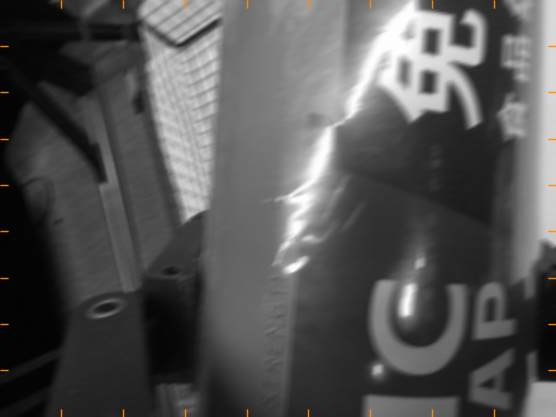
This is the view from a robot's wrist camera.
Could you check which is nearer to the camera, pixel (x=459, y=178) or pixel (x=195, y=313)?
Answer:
pixel (x=459, y=178)
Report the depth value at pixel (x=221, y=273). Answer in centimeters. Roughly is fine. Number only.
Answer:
6
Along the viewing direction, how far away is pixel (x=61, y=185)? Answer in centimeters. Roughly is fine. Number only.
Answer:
142
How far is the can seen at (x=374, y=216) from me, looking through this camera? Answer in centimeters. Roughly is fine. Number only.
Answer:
5
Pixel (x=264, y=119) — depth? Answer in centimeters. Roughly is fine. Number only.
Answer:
6
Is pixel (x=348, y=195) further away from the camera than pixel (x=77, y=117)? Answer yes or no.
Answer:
no
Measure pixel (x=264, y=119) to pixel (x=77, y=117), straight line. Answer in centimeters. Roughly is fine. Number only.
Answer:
152
